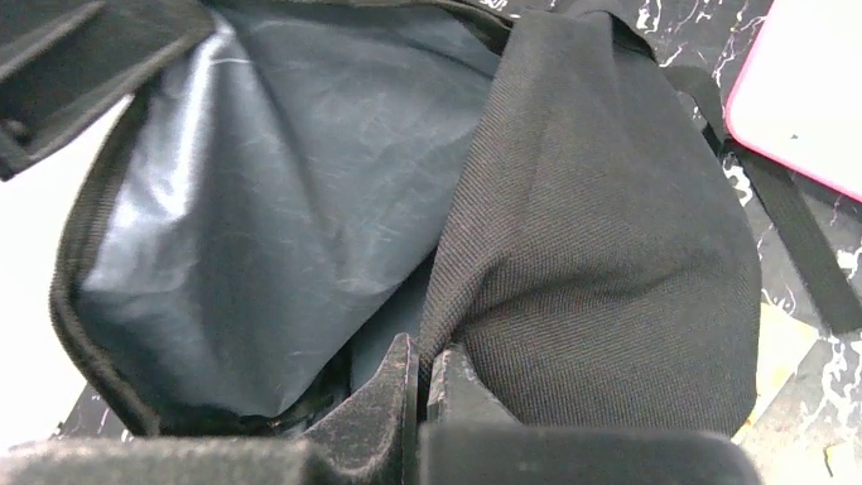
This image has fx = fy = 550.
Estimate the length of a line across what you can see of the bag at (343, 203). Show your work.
True size ≈ 23.3 cm
Opposite edges: (75, 203), (738, 203)
Size in pixels = 738 − 75 = 663 px
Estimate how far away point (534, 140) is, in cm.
15.3
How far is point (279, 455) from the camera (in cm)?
3.3
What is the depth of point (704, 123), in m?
0.438
